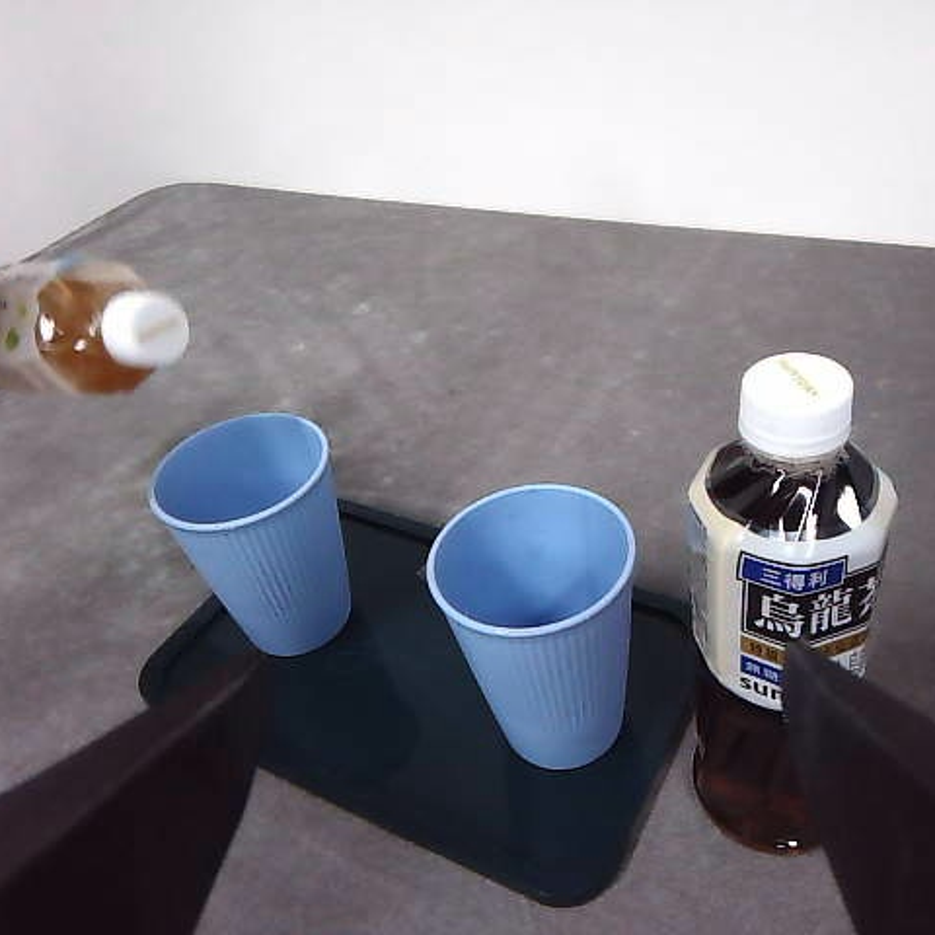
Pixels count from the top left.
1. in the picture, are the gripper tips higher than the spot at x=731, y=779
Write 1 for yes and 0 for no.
1.
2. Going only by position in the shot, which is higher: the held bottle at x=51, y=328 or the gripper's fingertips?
The held bottle at x=51, y=328 is higher in the shot.
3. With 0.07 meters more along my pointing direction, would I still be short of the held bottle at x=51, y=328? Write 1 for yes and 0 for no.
1
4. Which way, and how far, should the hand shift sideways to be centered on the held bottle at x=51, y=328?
Estimate: 148 millimeters to the left.
